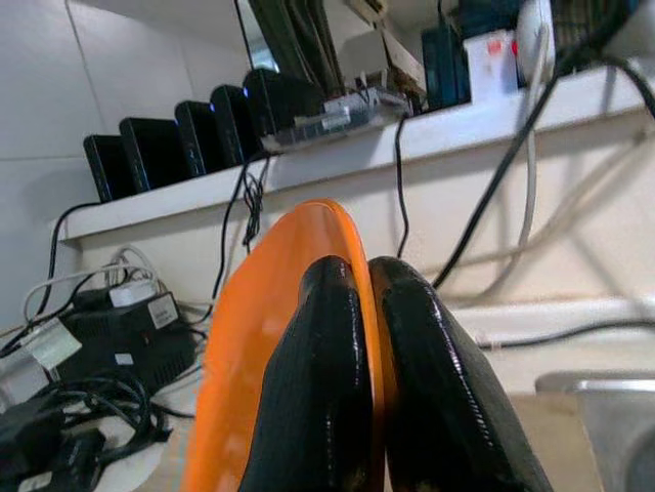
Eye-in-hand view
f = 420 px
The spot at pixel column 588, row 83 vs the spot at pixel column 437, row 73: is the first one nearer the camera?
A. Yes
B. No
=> A
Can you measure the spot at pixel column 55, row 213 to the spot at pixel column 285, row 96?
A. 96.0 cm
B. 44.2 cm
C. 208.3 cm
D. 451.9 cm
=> B
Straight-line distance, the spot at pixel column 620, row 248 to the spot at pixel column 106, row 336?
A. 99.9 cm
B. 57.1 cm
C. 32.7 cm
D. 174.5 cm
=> B
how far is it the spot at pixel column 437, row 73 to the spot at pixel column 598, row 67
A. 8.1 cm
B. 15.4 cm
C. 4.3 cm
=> B
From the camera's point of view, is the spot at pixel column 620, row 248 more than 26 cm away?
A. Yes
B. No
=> A
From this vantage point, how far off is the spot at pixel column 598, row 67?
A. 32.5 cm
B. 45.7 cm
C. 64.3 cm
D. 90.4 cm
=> A
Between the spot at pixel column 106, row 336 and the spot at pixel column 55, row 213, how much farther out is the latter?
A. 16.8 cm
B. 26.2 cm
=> A
